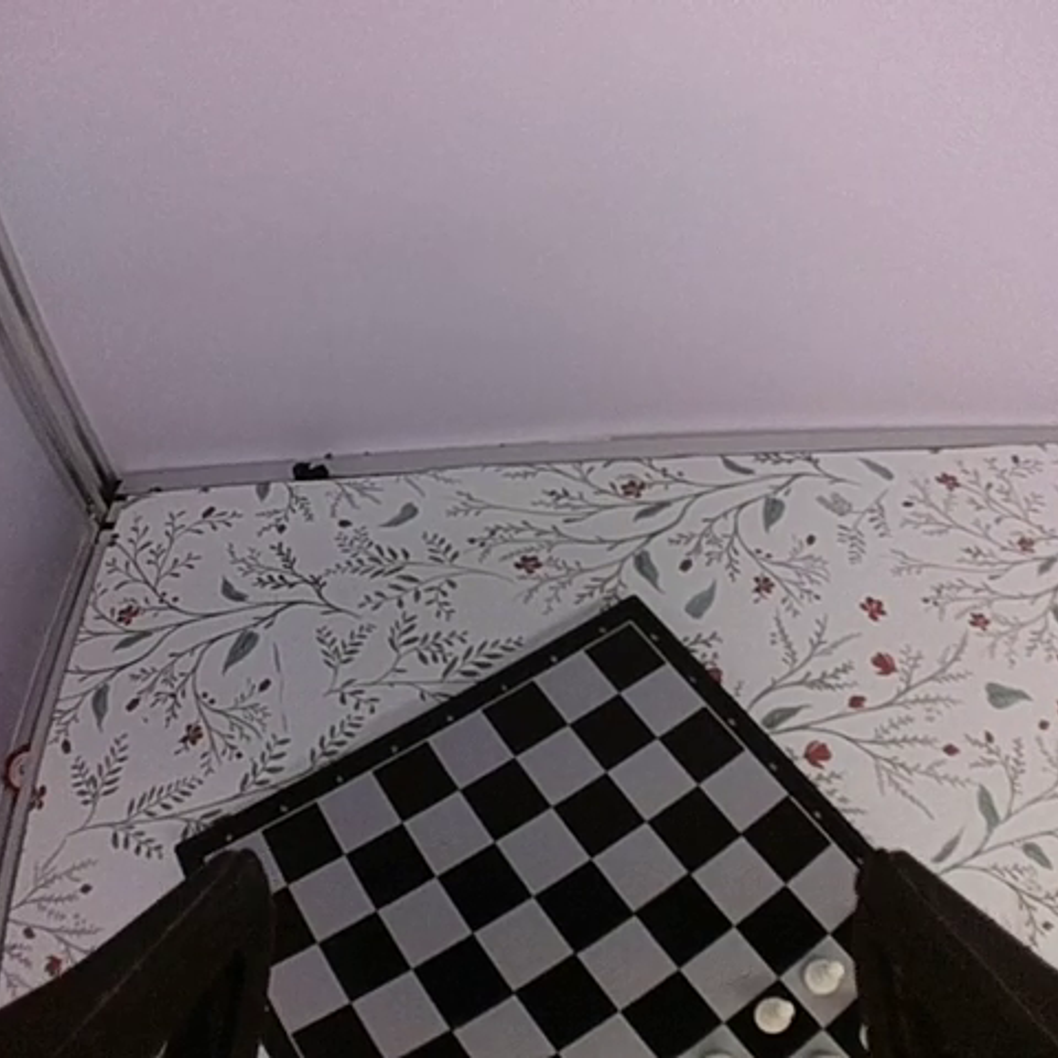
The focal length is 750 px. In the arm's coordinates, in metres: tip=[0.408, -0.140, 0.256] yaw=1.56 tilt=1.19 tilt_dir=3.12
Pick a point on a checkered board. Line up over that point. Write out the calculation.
Checkered board: pixel (576, 865)
Where the gripper would land: (550, 1025)
Gap right in the picture ≈ 0.011 m
Gap up in the picture ≈ 0.075 m
Picture right, in the arm's axes = (cos(yaw), sin(yaw)) = (cos(1.56), sin(1.56)) = (0.011, 1.000)
Picture up, in the arm's axes = (-sin(yaw), cos(yaw)) = (-1.000, 0.011)
Move = gap right · picture right + gap up · picture up = 0.011 · (0.011, 1.000) + 0.075 · (-1.000, 0.011) = (-0.075, 0.012) m
Target = tip + move = (0.408, -0.140) + (-0.075, 0.012) = (0.333, -0.128) m
Distance to move = √((-0.075)² + 0.012²) = 0.076 m
Lined up before the move (within 0.02 m)? 0.076 ≥ 0.02, so no
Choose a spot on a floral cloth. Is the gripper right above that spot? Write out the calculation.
Floral cloth: pixel (992, 640)
Where the gripper would land: (550, 1025)
Gap right in the picture ≈ 0.272 m
Gap up in the picture ≈ 0.199 m
Picture right, in the arm's axes = (cos(yaw), sin(yaw)) = (cos(1.56), sin(1.56)) = (0.011, 1.000)
Picture up, in the arm's axes = (-sin(yaw), cos(yaw)) = (-1.000, 0.011)
Move = gap right · picture right + gap up · picture up = 0.272 · (0.011, 1.000) + 0.199 · (-1.000, 0.011) = (-0.196, 0.274) m
Target = tip + move = (0.408, -0.140) + (-0.196, 0.274) = (0.212, 0.134) m
Distance to move = √((-0.196)² + 0.274²) = 0.337 m
Lined up (within 0.02 m)? 0.337 ≥ 0.02, so no
